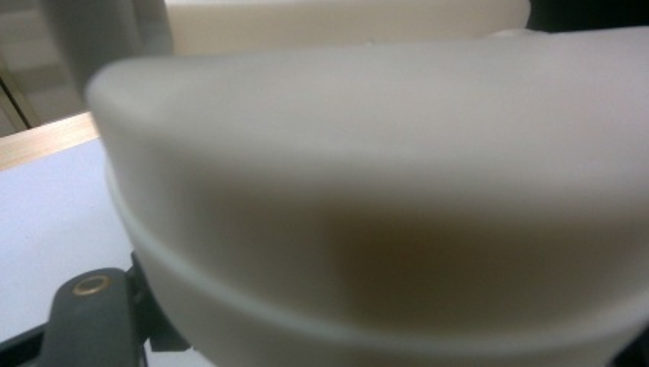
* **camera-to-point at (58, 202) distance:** 18.1 cm
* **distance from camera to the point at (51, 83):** 108.8 cm
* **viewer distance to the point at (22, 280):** 14.2 cm
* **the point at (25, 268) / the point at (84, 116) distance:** 20.6 cm
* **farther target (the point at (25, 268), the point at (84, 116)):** the point at (84, 116)
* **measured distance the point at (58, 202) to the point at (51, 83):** 122.9 cm
